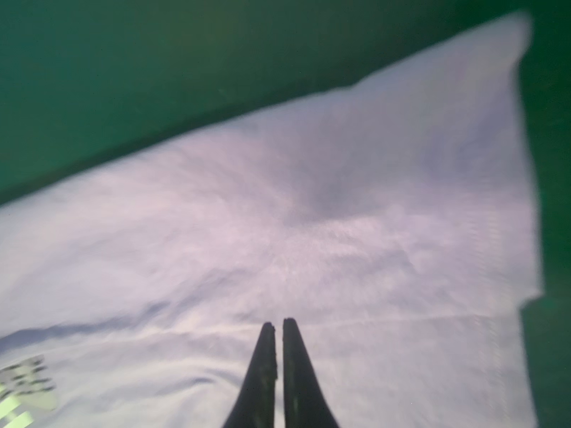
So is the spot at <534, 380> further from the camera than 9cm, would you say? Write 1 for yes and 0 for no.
1
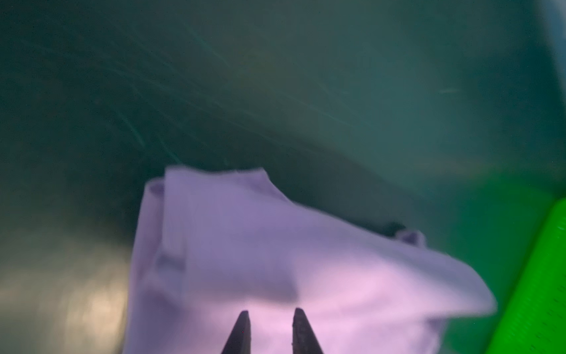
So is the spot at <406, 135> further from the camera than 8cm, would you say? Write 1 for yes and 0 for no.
1
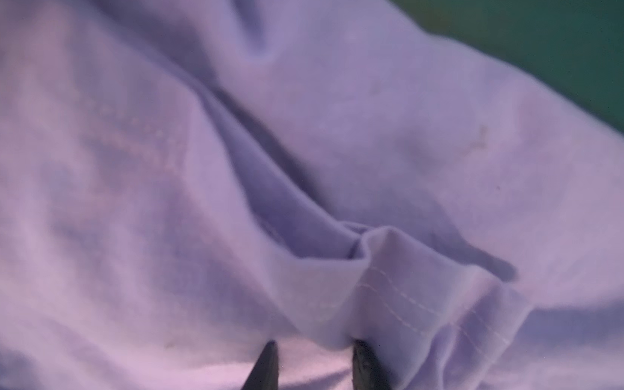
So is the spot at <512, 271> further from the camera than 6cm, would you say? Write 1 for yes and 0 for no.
1
